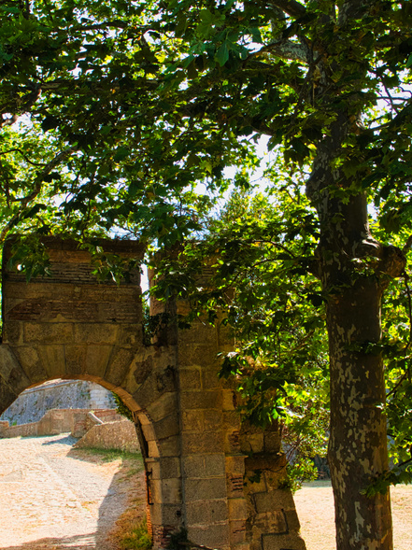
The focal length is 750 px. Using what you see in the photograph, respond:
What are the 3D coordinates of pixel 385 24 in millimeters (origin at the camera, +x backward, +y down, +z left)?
(-5764, -1948, -1396)

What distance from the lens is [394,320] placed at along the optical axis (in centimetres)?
914

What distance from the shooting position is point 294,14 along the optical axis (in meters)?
7.19

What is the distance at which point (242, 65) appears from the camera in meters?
5.50

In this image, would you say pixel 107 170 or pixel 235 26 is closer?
pixel 235 26

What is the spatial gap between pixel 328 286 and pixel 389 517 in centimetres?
210

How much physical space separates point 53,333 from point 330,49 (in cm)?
466

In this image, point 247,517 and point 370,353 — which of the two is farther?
point 247,517

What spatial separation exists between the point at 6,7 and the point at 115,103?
1259 mm

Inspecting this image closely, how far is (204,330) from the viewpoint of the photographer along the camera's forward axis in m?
9.28

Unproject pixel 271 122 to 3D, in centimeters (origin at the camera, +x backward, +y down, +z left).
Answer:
(-614, -126, -54)

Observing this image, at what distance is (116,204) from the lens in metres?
6.80

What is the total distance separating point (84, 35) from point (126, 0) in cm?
85

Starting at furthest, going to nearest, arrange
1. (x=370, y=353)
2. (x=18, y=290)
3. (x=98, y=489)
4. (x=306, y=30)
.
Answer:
(x=98, y=489)
(x=18, y=290)
(x=370, y=353)
(x=306, y=30)

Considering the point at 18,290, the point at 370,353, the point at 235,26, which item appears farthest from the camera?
the point at 18,290

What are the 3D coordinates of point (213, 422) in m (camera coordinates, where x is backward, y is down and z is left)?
(-9.17, 1.74, -0.08)

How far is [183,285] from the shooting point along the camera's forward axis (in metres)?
8.18

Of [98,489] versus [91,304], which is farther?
[98,489]

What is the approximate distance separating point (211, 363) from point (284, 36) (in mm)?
5125

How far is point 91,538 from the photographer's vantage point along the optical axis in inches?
517

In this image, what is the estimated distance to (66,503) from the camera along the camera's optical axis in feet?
52.5

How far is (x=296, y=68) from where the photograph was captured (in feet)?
20.6

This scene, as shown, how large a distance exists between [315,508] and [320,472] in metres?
6.91
